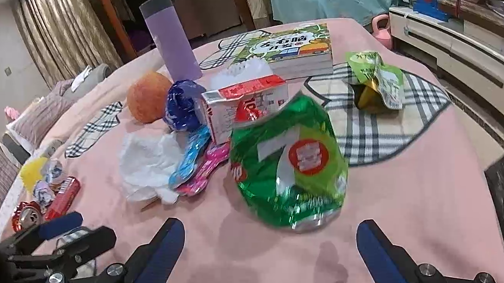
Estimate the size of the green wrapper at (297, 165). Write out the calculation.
Actual size ≈ 7.2 cm
Opposite edges: (242, 194), (337, 145)
Apparent size = √((337 − 242)² + (194 − 145)²) = 107 px
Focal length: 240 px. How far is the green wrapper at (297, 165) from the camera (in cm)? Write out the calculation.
Distance = focal length × actual size ÷ apparent size = 240 × 7.2 ÷ 107 = 16.1 cm
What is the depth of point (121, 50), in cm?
203.2
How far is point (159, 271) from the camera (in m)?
0.083
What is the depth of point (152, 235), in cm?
19.4
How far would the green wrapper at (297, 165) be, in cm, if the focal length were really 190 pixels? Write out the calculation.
Distance = focal length × actual size ÷ apparent size = 190 × 7.2 ÷ 107 = 12.8 cm
